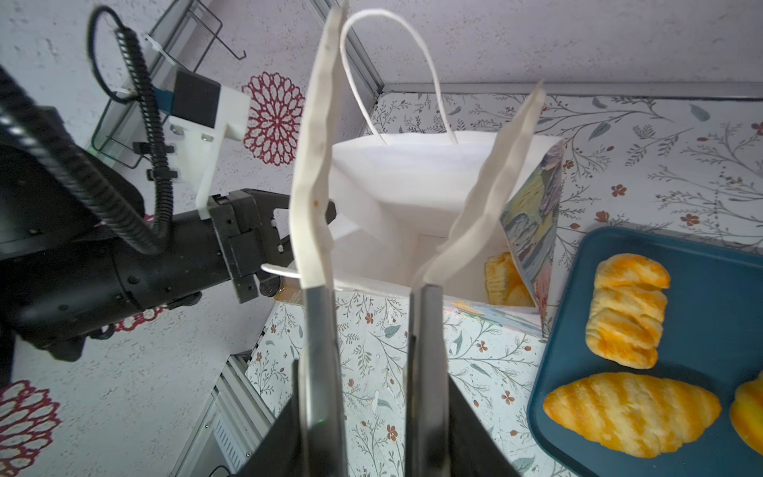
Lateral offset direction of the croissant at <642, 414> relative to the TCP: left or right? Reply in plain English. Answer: With respect to the fingers, the croissant at <642, 414> is located on the right.
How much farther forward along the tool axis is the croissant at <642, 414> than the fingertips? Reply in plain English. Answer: The along-axis distance from the fingertips to the croissant at <642, 414> works out to 0.088 metres.
